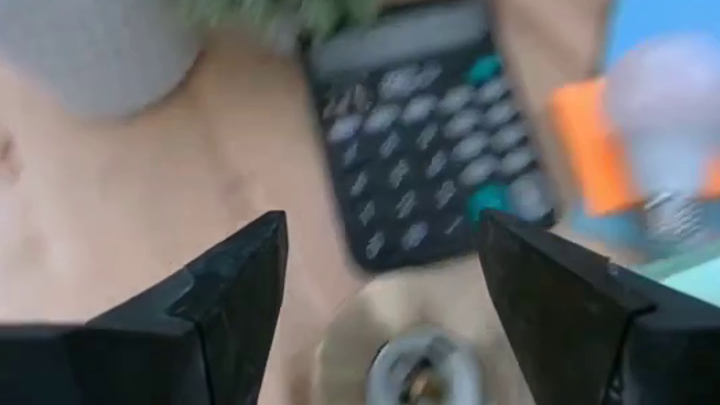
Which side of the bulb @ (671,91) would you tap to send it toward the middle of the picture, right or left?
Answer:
Right
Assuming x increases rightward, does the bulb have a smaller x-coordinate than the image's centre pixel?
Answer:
No
